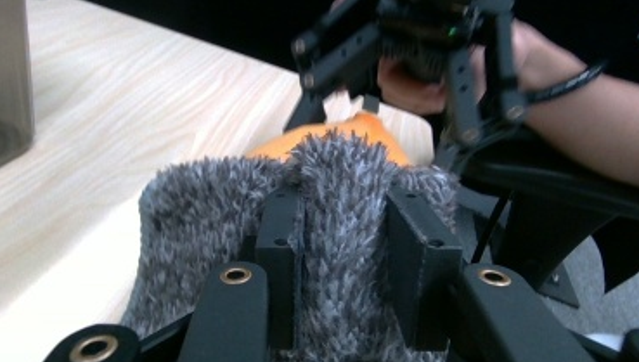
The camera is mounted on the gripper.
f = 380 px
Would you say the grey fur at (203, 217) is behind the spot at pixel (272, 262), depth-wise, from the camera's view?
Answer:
yep
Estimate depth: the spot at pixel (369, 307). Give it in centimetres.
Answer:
9.2 cm
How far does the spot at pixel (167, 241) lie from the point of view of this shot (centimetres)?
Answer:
11.4 cm
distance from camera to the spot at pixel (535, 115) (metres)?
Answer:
0.339 m
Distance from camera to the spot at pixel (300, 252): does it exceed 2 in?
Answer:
yep
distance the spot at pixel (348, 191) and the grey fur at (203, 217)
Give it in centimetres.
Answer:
4.5 cm
